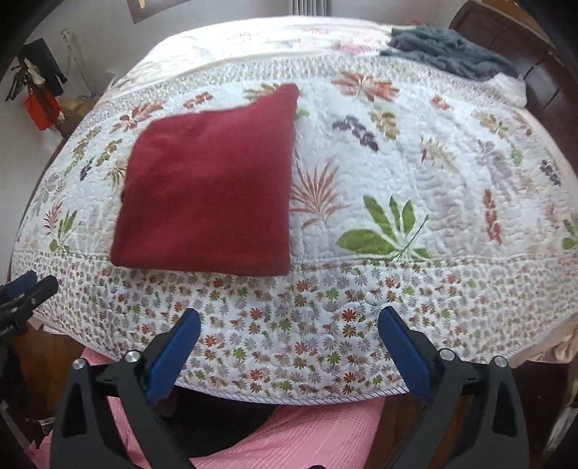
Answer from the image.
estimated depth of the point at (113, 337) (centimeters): 21
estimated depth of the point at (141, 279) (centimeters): 24
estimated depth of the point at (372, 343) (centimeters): 20
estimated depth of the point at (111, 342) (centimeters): 21
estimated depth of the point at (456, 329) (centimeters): 20
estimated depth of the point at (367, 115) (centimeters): 34
